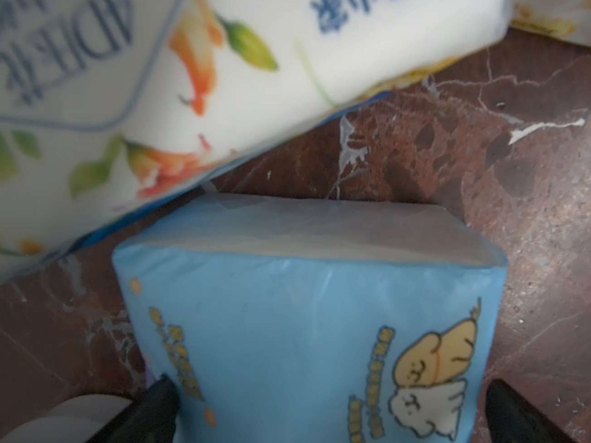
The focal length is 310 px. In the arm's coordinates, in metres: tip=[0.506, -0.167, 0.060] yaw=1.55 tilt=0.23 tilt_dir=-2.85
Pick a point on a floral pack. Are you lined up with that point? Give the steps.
Floral pack: at (91, 71)
Where the gripper would land: (335, 395)
Offset right in the image ≈ -0.036 m
Offset up in the image ≈ 0.082 m
Image right, in the arm's axes = (cos(yaw), sin(yaw)) = (cos(1.55), sin(1.55)) = (0.021, 1.000)
Image up, in the arm's axes = (-sin(yaw), cos(yaw)) = (-1.000, 0.021)
Move = offset right · image right + offset up · image up = -0.036 · (0.021, 1.000) + 0.082 · (-1.000, 0.021) = (-0.083, -0.034) m
Target = tip + move = (0.506, -0.167) + (-0.083, -0.034) = (0.423, -0.201) m
Distance to move = √((-0.083)² + (-0.034)²) = 0.090 m
Lined up (within 0.02 m)? 0.090 ≥ 0.02, so no
